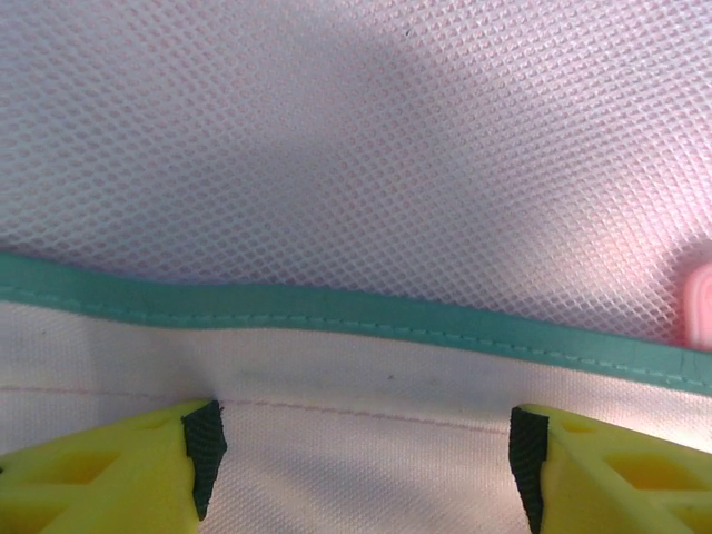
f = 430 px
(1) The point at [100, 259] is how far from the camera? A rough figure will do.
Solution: 86 millimetres
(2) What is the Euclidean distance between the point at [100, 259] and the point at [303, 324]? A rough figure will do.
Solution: 43 millimetres
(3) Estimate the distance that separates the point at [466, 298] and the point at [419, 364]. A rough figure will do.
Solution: 19 millimetres
